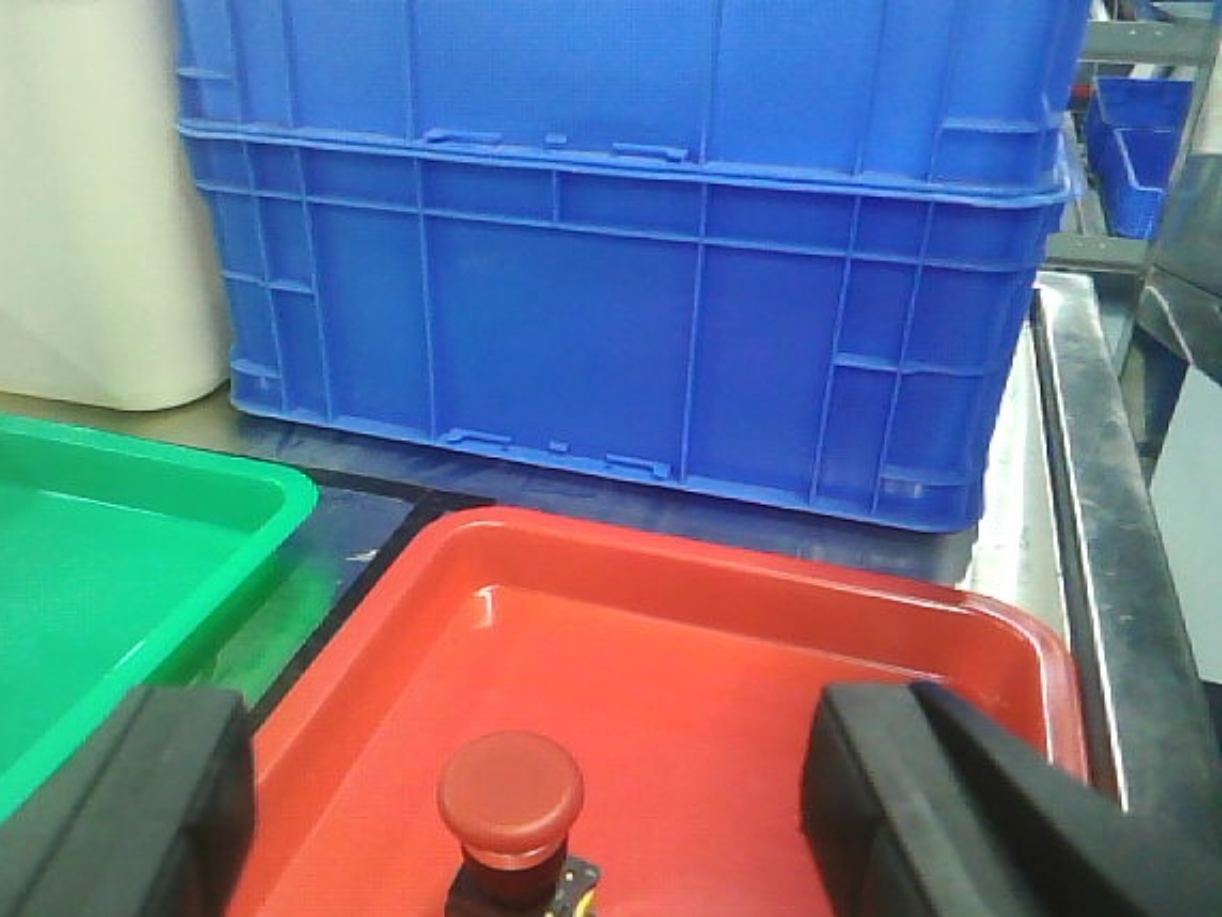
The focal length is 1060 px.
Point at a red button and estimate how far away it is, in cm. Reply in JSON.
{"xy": [511, 789], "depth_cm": 27.2}
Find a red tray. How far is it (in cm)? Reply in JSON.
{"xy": [669, 657], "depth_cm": 42.8}
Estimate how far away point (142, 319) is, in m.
0.587
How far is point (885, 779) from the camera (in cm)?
9.4
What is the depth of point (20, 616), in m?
0.457
